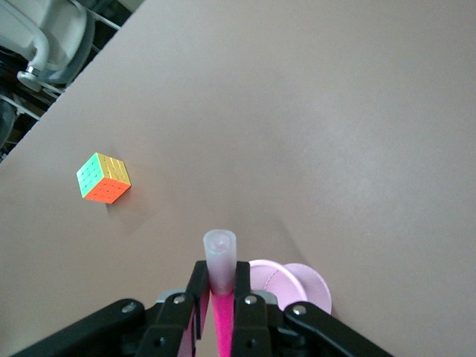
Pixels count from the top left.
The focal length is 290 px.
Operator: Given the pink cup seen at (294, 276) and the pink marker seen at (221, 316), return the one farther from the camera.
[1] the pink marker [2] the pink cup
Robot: 2
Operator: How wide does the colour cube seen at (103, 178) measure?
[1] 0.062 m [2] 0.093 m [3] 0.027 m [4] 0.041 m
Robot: 2
